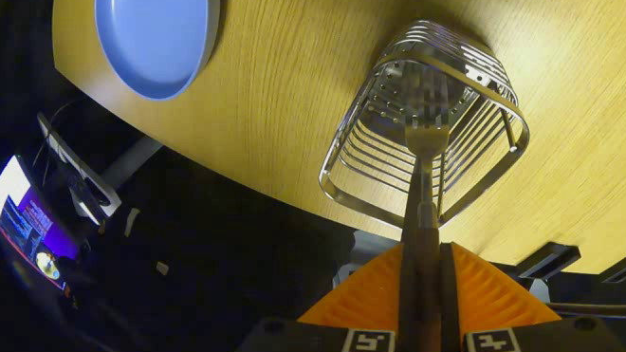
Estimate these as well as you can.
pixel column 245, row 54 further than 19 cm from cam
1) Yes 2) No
1
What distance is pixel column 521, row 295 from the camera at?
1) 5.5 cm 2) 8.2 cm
2
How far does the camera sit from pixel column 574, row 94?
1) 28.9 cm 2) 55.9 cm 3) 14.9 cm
3
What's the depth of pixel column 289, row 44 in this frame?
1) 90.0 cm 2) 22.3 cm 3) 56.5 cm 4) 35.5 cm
2
